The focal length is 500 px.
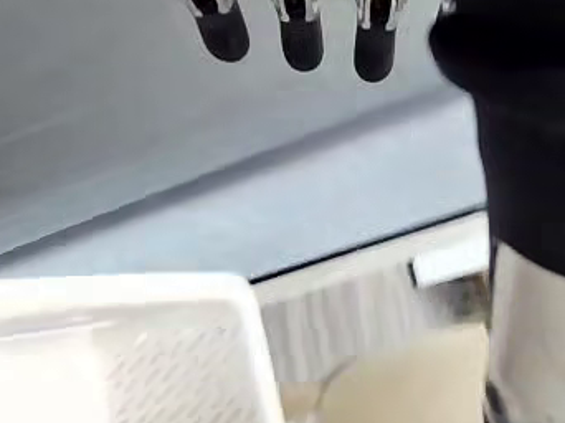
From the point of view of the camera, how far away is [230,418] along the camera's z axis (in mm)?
340

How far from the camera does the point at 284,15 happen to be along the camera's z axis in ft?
0.489

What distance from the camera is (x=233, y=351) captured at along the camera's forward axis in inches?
13.45

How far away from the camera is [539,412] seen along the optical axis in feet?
0.421

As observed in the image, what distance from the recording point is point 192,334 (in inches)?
13.64

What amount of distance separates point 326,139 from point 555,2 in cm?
40.8

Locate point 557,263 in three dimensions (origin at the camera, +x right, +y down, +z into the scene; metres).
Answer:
(0.055, 0.011, 0.094)

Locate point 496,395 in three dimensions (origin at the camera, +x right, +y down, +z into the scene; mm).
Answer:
(60, 52, 138)

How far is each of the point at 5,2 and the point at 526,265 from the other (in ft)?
0.876

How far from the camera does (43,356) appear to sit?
0.357 m

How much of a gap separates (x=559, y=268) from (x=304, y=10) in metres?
0.100

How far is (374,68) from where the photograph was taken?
7.78 inches

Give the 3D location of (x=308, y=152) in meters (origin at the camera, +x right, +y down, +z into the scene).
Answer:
(0.024, -0.055, 0.470)

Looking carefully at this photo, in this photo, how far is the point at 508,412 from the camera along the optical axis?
136 mm

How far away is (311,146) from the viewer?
469 mm
